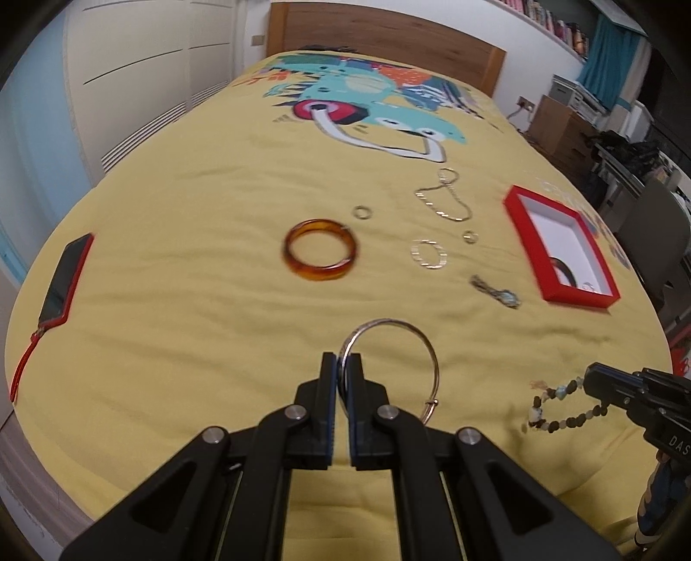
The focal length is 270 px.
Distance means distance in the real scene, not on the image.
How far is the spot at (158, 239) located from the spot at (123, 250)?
Around 5.8 centimetres.
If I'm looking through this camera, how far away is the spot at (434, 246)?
Close to 29.6 centimetres.
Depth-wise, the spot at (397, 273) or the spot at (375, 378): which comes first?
The spot at (375, 378), I think.
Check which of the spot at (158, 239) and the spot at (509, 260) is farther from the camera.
The more distant is the spot at (509, 260).
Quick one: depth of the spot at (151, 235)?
Close to 26.5 centimetres.
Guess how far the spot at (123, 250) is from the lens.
Depth: 25.0 centimetres.
